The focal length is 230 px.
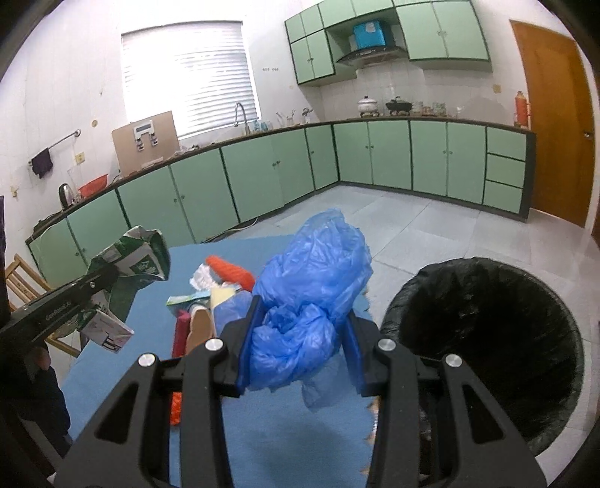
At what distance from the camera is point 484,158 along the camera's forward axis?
130.6 centimetres

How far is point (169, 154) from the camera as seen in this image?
59.84 inches

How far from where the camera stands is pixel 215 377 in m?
0.06

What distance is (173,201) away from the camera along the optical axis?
1485mm

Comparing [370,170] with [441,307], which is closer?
[441,307]

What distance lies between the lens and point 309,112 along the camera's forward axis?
266.4 cm

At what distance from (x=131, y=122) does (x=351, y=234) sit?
7.530ft

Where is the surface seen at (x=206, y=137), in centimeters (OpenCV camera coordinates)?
(-94.4, -106.8, 195.2)

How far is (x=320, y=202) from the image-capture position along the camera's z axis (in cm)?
219.9

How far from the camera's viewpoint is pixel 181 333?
260 mm

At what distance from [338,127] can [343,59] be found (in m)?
0.82

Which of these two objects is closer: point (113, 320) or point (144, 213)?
point (113, 320)

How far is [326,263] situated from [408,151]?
2.16 metres

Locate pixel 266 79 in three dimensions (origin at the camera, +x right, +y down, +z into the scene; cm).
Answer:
(-41.0, -192.9, 215.1)

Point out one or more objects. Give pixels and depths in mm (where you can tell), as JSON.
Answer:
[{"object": "black-lined trash bin", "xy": [487, 338], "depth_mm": 300}, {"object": "yellow sponge", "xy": [221, 296]}, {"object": "crumpled blue plastic bag", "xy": [311, 277], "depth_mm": 109}]

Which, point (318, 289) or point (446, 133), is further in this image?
point (446, 133)

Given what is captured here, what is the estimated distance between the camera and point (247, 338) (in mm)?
82

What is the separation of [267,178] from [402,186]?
51.35 inches
